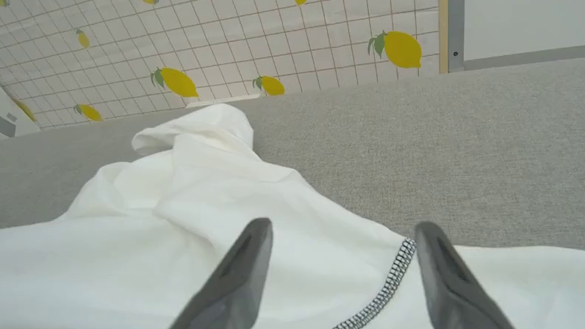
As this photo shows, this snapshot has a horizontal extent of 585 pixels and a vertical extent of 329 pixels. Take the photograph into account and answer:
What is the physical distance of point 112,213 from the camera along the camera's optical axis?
0.758ft

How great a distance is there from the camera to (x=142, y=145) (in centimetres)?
30.4

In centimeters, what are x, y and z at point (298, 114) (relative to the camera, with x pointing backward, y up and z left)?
(-35.2, 4.7, -0.6)

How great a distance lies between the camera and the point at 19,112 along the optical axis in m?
1.23

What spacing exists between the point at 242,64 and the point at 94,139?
563 mm

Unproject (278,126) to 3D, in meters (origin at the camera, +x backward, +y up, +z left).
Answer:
(-0.339, 0.034, 0.012)

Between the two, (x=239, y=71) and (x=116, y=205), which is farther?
(x=239, y=71)

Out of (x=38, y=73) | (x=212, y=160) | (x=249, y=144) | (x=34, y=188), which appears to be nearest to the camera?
(x=212, y=160)

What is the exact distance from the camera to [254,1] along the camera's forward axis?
842 mm

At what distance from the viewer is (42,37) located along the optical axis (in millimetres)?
1029

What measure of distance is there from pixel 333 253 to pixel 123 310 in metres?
0.11

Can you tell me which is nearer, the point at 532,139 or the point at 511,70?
the point at 532,139

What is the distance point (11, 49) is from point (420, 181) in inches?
49.15

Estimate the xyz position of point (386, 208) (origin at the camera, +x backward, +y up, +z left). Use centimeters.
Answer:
(-21.0, -2.6, -5.6)

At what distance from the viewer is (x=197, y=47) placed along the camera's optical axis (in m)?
0.95

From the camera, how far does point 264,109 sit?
1.256ft

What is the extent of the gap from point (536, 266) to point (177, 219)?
0.18 metres

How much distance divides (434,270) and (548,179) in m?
0.16

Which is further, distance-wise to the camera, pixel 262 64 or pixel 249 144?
pixel 262 64

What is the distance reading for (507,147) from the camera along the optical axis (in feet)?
0.75

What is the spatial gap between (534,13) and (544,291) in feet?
3.17

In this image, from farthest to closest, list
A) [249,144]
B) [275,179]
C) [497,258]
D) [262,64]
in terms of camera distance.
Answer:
[262,64], [249,144], [275,179], [497,258]

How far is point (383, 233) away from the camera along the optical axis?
0.607 ft
